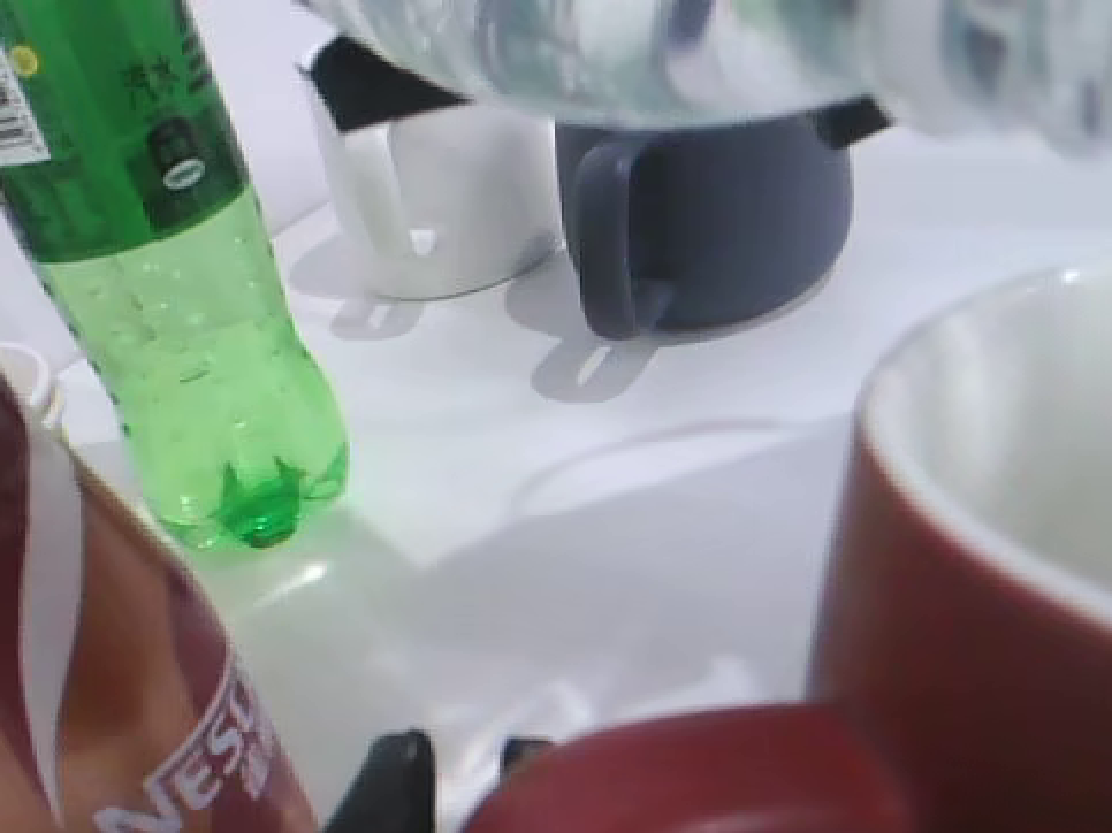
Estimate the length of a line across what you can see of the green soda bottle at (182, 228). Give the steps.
Real size ≈ 5.5 cm
Endpoints: (50, 292), (255, 194)
Size in the image = √((255 - 50)² + (292 - 194)²) = 227 px
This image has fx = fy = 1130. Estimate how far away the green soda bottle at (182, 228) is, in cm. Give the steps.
Depth = focal length · real size / size in the image = 1130 · 5.5 / 227 = 27.4 cm
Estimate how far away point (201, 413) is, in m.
0.295
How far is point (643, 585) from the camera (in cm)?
26.1
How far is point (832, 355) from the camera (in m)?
0.321
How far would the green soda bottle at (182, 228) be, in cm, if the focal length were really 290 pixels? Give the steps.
Depth = focal length · real size / size in the image = 290 · 5.5 / 227 = 7.0 cm
